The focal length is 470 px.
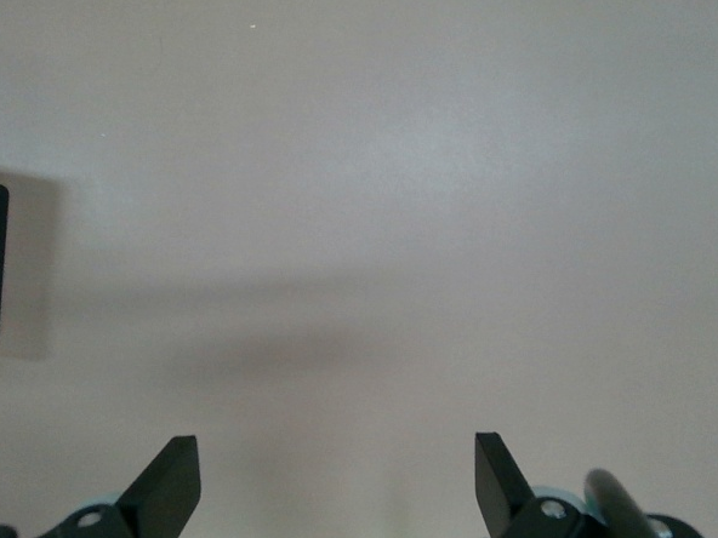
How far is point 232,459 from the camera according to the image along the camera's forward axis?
677 millimetres

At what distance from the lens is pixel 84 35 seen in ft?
1.968

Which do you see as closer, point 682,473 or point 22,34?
point 22,34

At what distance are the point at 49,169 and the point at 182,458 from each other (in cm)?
63.3

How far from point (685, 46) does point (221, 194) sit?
61.9cm

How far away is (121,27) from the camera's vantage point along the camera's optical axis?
1.958 feet

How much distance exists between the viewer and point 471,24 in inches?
22.86

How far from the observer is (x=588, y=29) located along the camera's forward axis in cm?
57.6

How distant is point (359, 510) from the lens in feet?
2.239

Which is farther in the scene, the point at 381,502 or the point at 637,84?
the point at 381,502

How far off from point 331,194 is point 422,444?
1.222 ft

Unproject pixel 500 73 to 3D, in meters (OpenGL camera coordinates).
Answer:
(0.179, 0.248, -0.588)

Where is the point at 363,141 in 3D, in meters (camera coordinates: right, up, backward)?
(0.006, 0.165, -0.607)

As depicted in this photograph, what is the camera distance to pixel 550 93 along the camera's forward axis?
58.9 cm

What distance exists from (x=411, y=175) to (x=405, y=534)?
0.521 m

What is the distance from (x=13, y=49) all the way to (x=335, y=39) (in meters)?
0.412

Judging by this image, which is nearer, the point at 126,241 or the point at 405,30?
the point at 405,30

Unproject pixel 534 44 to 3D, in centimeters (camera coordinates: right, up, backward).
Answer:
(22.0, 28.2, -58.1)

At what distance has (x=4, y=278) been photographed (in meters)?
0.648

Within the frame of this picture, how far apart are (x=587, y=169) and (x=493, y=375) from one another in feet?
0.990

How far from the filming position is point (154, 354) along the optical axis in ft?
2.161
